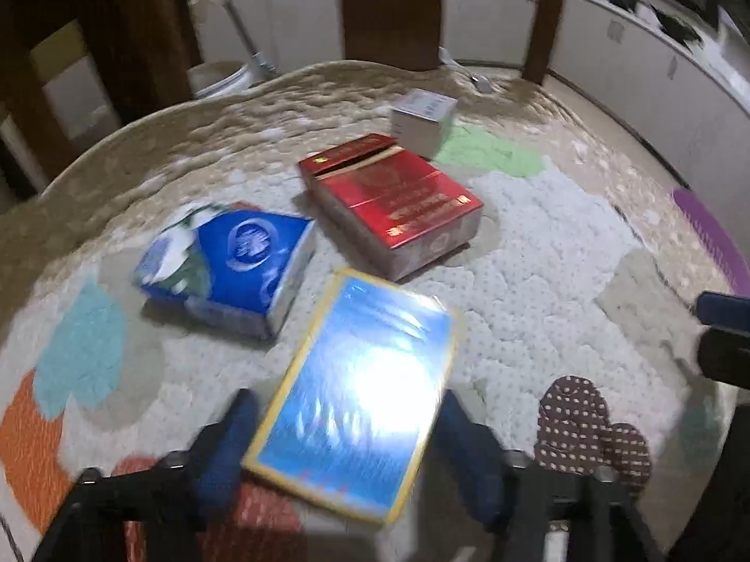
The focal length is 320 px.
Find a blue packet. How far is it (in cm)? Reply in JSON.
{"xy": [347, 426], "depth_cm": 10.0}
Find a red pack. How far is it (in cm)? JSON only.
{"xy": [402, 209], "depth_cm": 13.9}
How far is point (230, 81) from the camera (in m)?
0.553
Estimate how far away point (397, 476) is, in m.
0.092
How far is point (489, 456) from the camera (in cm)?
7.7
